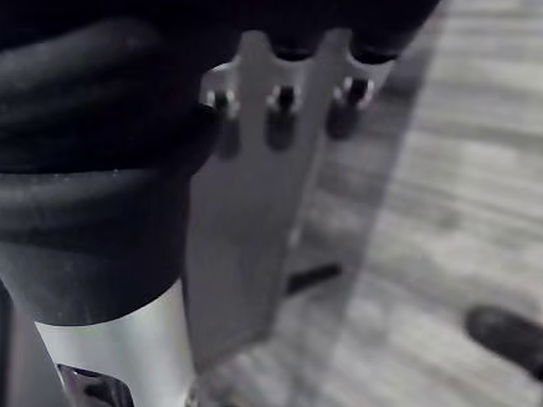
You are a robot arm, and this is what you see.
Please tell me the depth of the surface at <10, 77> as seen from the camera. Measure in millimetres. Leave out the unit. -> 44
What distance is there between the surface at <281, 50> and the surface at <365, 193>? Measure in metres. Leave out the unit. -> 0.539
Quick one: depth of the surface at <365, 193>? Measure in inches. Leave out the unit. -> 25.0
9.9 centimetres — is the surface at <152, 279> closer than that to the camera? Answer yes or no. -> yes
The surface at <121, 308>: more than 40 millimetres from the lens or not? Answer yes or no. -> yes
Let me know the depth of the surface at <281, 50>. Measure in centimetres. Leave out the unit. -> 11.9
